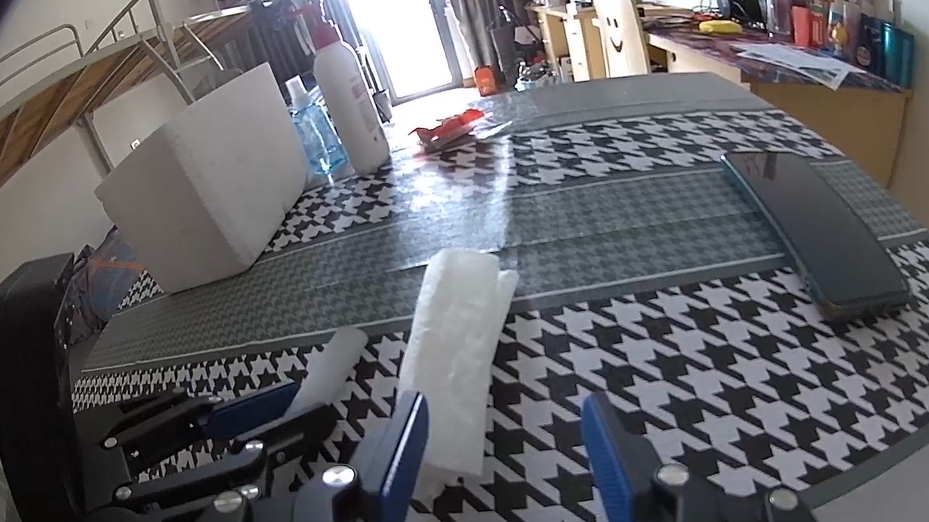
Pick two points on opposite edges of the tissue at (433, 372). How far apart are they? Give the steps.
Real size: about 3.6 cm
Opposite edges: (401, 367), (489, 383)
Size in pixels = sqrt((489 - 401)^2 + (383 - 367)^2) = 89 px
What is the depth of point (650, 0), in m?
1.639
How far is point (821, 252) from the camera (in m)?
0.163
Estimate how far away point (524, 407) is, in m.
0.161
